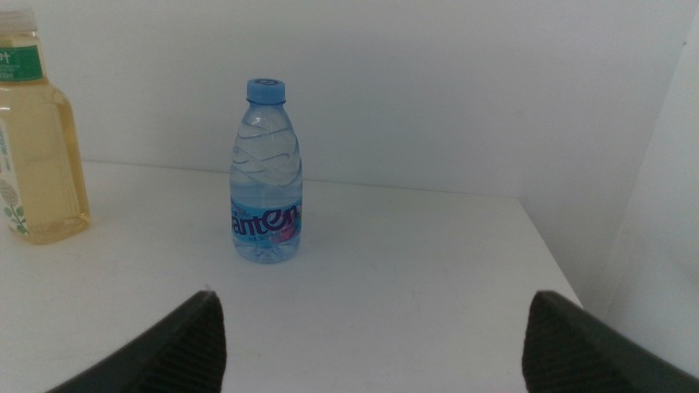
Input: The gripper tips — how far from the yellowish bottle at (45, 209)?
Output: My estimate: 431 mm.
